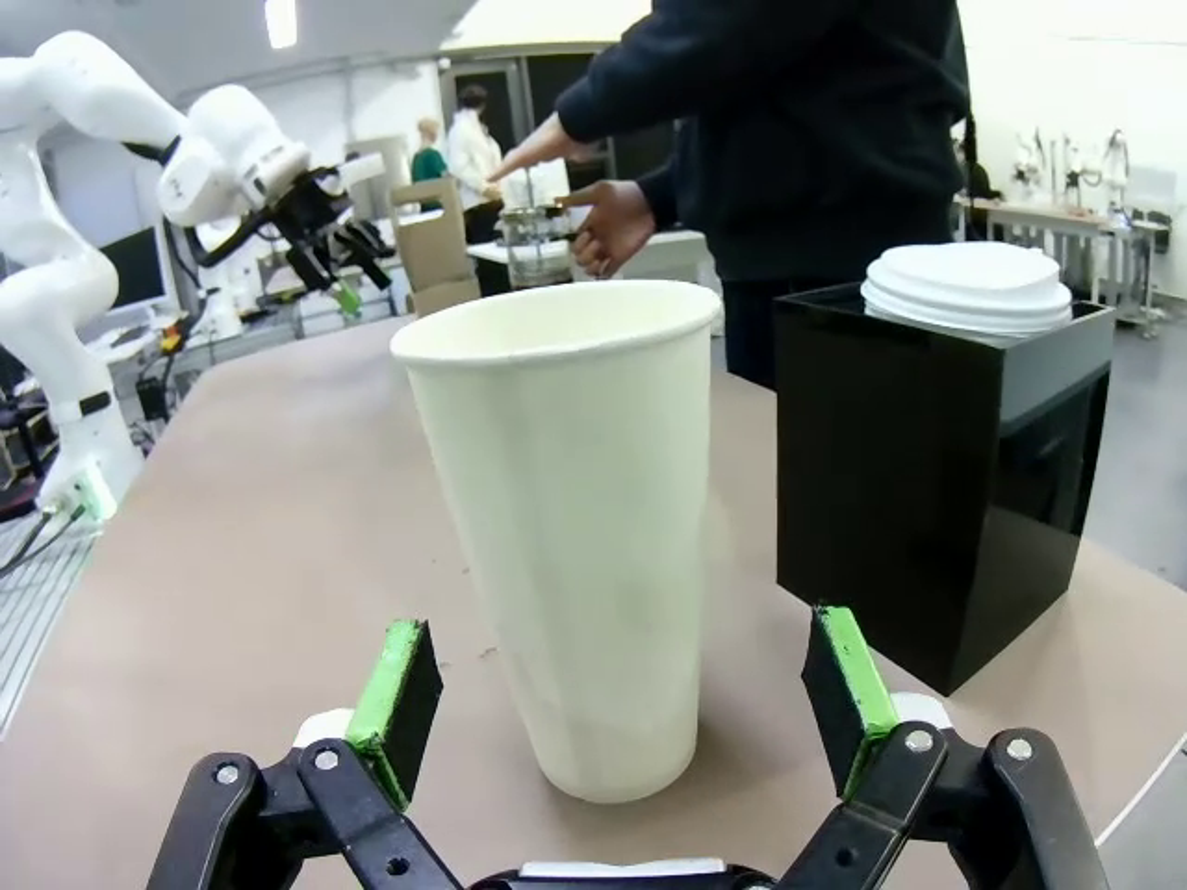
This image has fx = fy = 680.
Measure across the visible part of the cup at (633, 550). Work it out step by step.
True size ≈ 15.8 cm
Edges: (541, 288), (696, 726)
Size in the image = √((696 − 541)² + (726 − 288)²) = 465 px
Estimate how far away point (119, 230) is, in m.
4.95
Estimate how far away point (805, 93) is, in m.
0.54
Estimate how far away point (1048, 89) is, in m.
4.01
